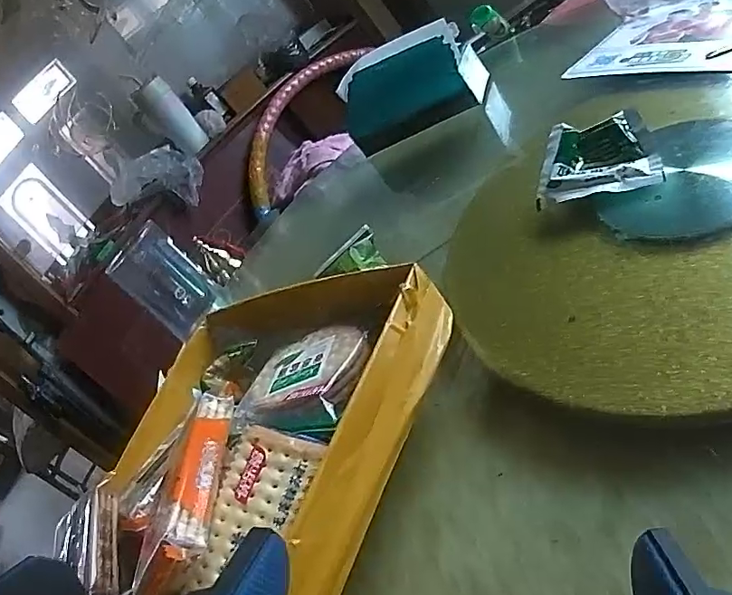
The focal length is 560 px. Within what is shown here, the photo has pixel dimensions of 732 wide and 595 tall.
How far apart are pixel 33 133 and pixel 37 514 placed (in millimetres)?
2765

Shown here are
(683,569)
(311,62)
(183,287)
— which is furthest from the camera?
(311,62)

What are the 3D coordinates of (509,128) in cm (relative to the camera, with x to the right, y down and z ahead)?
(12.1, -15.2, 46.6)

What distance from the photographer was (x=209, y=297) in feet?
2.070

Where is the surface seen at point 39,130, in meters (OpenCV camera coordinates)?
(-0.906, -0.484, 1.300)

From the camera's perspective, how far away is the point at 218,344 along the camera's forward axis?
1.450ft

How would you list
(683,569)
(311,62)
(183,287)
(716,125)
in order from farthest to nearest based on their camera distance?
(311,62)
(183,287)
(716,125)
(683,569)

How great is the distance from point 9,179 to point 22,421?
4.449 ft

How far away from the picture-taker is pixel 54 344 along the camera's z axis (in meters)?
1.262

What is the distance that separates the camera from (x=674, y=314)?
0.226 metres

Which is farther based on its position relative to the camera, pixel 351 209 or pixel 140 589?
pixel 351 209

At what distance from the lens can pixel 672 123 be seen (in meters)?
0.321

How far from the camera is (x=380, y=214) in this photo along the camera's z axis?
49.1 centimetres

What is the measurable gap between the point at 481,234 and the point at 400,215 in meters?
0.113

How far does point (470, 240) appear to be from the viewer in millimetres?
374

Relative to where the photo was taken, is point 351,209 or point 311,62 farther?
point 311,62

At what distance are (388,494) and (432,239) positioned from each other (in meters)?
0.194

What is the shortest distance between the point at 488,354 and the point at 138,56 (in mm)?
1517

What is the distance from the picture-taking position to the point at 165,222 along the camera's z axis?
1.356m

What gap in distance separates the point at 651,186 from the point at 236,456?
0.268 metres

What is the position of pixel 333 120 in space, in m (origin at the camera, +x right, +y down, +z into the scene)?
(-0.107, -0.520, 1.589)

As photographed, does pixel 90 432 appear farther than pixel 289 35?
No

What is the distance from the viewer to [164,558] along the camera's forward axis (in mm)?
206
